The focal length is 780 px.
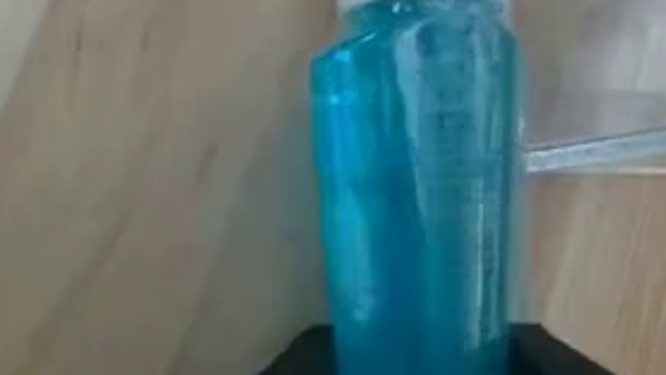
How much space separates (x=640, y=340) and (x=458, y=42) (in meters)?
0.067

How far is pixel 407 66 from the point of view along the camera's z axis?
0.297 feet

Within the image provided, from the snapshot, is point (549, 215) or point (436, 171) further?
point (549, 215)

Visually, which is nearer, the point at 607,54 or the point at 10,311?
the point at 10,311

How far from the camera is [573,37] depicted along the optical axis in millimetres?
125

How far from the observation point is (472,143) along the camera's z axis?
9.2cm

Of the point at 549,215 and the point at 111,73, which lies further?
the point at 549,215

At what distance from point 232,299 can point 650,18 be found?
0.284 feet

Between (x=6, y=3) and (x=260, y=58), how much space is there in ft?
0.101

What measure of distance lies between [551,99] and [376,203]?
0.046m

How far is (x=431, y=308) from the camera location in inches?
3.58

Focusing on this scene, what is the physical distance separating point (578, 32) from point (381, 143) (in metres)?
0.052

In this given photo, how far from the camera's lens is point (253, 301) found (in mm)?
100

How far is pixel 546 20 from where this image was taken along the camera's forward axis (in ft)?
0.405

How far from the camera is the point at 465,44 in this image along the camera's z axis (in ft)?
0.300

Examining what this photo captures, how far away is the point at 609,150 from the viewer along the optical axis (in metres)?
0.127

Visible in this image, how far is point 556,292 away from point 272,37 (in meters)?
0.059

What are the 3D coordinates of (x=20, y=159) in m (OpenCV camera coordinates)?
(-0.036, -0.003, 0.090)

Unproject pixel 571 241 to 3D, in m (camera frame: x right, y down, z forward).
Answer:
(0.038, 0.009, 0.122)

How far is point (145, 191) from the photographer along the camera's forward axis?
3.76 inches

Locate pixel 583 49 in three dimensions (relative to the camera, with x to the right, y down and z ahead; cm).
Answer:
(4.1, -2.2, 12.6)
